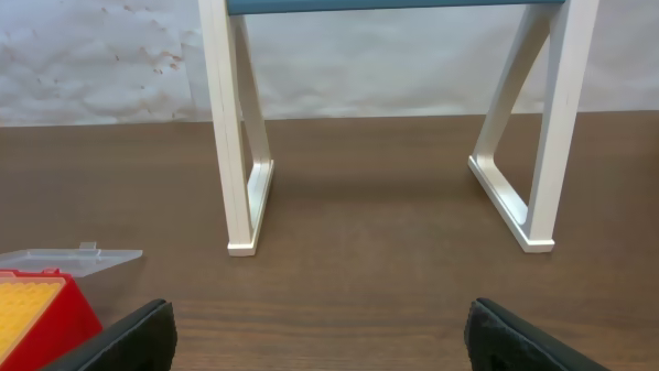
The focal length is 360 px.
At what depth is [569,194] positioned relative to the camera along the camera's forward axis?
426 mm

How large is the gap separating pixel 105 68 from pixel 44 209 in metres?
0.271

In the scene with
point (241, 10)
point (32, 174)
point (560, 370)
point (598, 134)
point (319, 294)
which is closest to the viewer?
point (560, 370)

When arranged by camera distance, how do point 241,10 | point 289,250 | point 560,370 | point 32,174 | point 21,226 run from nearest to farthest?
point 560,370, point 241,10, point 289,250, point 21,226, point 32,174

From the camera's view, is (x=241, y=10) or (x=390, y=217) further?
(x=390, y=217)

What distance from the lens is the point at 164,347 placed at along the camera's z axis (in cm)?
8.9

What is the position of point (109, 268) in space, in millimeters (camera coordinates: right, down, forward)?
(-215, 81, 343)

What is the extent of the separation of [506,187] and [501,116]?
81 mm

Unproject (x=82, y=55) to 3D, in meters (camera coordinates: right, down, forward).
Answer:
(-0.397, -0.209, 0.569)

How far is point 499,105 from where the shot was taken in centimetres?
39.1

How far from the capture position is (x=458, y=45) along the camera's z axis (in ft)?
1.860

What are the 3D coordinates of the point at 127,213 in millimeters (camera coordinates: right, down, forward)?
(-236, 32, 414)

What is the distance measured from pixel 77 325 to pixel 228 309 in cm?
11.2

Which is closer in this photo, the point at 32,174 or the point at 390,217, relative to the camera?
the point at 390,217

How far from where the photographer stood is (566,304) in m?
0.300

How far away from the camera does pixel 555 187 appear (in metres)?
0.326

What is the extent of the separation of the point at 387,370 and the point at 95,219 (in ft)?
1.171

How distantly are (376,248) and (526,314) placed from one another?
5.41 inches

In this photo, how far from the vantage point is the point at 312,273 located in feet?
1.096

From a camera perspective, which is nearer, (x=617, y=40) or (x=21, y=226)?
(x=21, y=226)

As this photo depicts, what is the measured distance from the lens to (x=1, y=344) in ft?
0.699

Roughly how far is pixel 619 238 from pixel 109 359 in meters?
0.444

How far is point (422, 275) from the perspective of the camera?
0.329 metres
